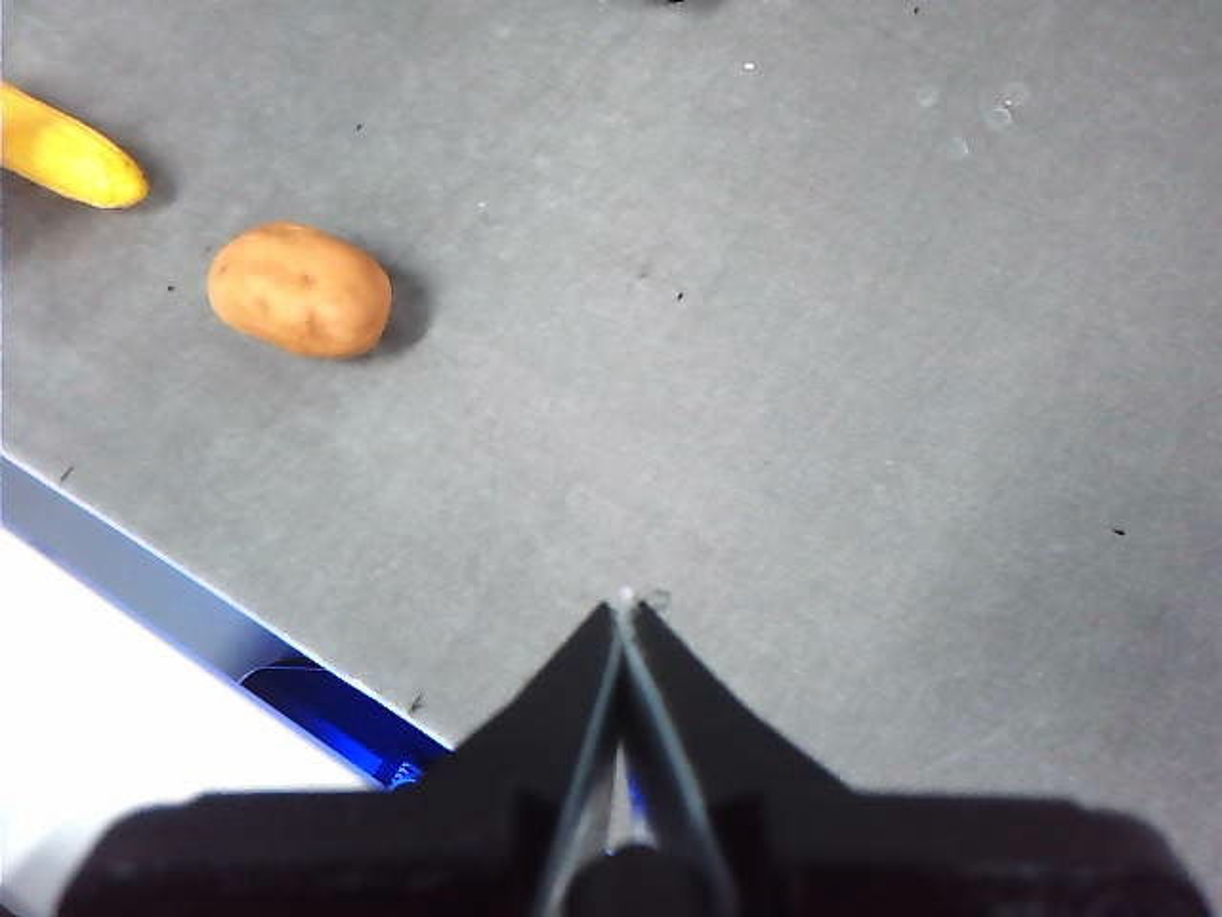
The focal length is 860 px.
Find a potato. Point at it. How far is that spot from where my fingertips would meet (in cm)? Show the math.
Where the fingertips would meet: at (625, 621), depth ≈ 13.4 cm
Potato: at (291, 285), depth ≈ 41.1 cm
Ahead = object depth − fingertip depth = 41.1 − 13.4 = 27.7 cm
Right of the fingertips ≈ -15.9 cm
Down from the fingertips ≈ -10.7 cm
Distance = √(ahead² + right² + down²) = √(27.7² + (-15.9)² + (-10.7)²) = 33.7 cm
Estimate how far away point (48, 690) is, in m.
0.406
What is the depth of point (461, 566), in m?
0.422
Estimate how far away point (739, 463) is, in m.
0.436
